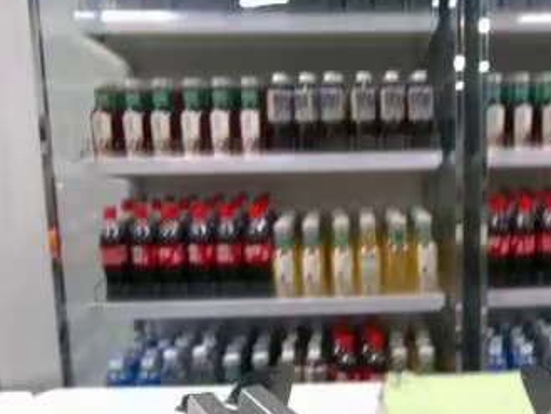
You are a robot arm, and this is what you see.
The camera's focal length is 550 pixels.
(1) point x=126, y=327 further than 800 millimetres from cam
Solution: yes
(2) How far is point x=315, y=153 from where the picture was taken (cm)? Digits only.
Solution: 143.6
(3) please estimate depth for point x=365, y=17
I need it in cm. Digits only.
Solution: 137.8
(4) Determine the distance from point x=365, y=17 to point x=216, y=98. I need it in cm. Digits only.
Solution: 42.2
